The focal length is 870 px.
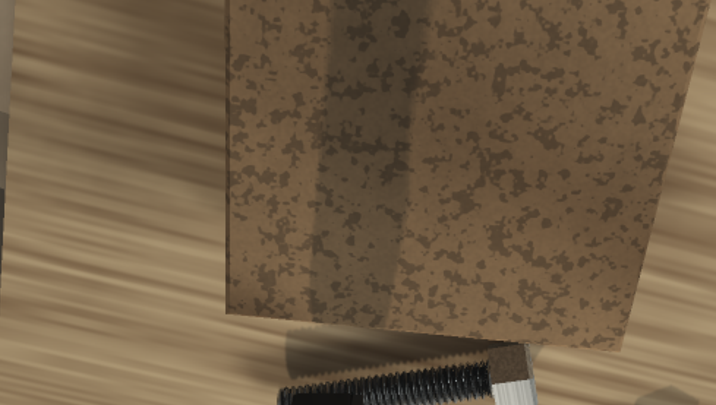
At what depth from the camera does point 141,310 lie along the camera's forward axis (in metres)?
0.176

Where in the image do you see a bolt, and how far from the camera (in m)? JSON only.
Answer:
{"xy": [439, 385], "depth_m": 0.168}

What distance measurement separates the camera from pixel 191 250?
16.9 cm

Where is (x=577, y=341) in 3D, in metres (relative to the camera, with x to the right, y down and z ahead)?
(0.035, 0.022, 0.138)

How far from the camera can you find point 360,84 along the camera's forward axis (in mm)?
121

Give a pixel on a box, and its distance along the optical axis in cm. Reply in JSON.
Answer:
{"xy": [460, 82], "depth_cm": 11.9}

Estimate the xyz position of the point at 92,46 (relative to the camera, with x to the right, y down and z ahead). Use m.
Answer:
(-0.045, -0.027, 0.151)

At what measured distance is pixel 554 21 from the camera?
114 mm

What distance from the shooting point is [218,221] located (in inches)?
6.50

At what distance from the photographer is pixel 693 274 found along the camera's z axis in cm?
16.1

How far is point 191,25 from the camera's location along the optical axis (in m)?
0.148

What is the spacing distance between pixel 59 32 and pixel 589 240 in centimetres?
9.4

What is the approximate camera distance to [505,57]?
4.62 inches
